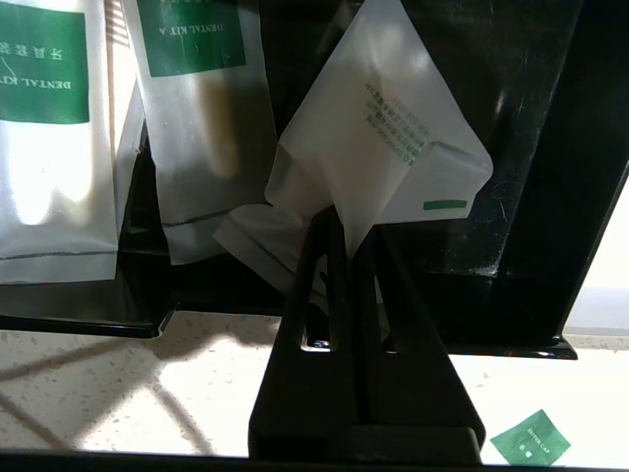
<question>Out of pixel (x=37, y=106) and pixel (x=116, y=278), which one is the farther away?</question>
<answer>pixel (x=116, y=278)</answer>
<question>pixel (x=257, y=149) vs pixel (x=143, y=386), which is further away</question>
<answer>pixel (x=143, y=386)</answer>
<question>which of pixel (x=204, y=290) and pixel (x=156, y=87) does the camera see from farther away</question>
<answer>pixel (x=204, y=290)</answer>
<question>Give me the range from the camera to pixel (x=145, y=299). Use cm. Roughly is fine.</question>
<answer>13</answer>
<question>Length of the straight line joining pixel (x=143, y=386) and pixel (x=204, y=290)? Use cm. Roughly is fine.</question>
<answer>10</answer>
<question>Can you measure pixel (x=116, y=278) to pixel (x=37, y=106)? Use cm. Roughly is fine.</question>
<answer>6</answer>
